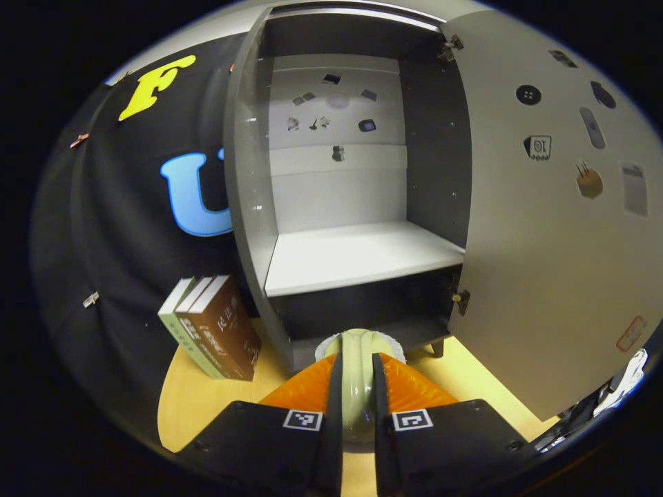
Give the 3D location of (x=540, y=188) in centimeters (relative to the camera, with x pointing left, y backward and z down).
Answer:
(-24.7, -16.6, -8.6)

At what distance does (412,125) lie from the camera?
1.523 ft

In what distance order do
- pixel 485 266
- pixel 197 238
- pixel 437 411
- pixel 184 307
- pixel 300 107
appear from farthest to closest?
pixel 197 238, pixel 300 107, pixel 184 307, pixel 485 266, pixel 437 411

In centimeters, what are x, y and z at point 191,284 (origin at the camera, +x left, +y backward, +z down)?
(35.9, -47.5, 9.9)

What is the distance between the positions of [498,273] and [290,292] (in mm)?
316

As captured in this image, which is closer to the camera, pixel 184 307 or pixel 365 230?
pixel 184 307

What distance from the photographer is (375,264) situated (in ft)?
1.147

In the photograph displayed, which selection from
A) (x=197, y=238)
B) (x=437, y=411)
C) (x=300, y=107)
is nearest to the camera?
(x=437, y=411)

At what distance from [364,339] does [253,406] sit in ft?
0.315

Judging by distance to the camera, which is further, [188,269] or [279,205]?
[188,269]

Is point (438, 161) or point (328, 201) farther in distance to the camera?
point (328, 201)

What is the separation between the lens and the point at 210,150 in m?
0.554

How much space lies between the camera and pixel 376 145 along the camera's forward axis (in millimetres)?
524

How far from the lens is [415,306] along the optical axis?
0.501 meters

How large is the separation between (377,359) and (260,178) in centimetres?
37.5

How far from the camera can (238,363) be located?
43.0 cm

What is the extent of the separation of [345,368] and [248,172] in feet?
0.999

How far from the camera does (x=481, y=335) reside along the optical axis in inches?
11.82

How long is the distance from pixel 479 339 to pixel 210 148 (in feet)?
2.898

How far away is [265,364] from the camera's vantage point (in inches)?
20.02

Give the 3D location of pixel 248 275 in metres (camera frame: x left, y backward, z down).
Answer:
(0.115, -0.286, 0.040)

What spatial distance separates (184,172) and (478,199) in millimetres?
774

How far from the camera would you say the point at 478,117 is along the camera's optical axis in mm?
230
